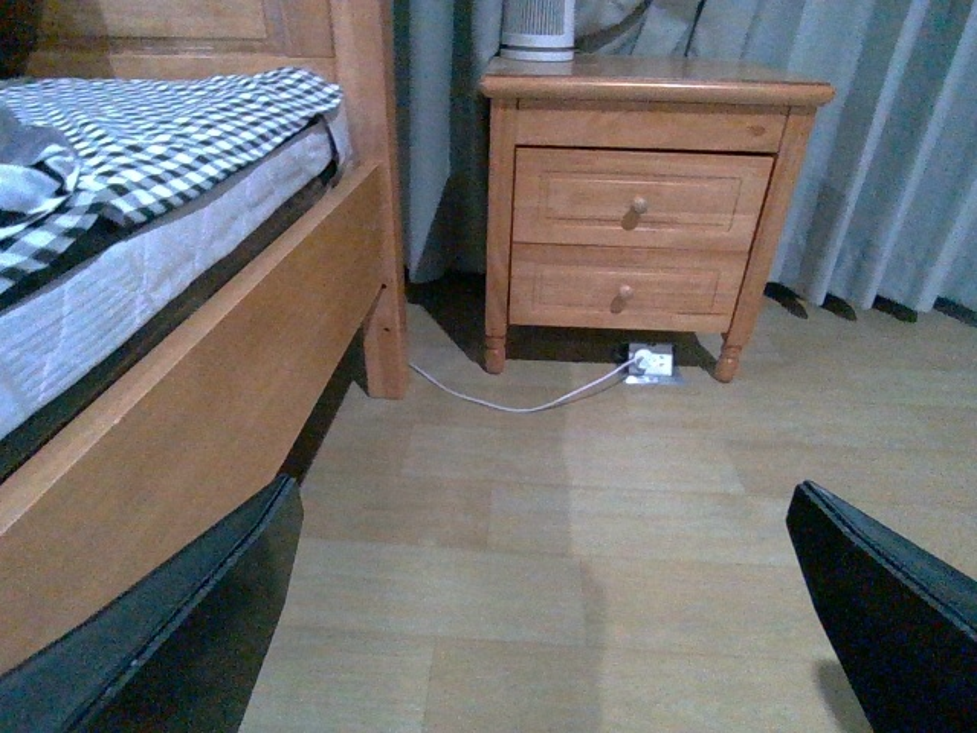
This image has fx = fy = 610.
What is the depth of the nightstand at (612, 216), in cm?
91.6
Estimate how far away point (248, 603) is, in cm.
8.2
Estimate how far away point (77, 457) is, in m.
0.28
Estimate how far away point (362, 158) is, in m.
0.82
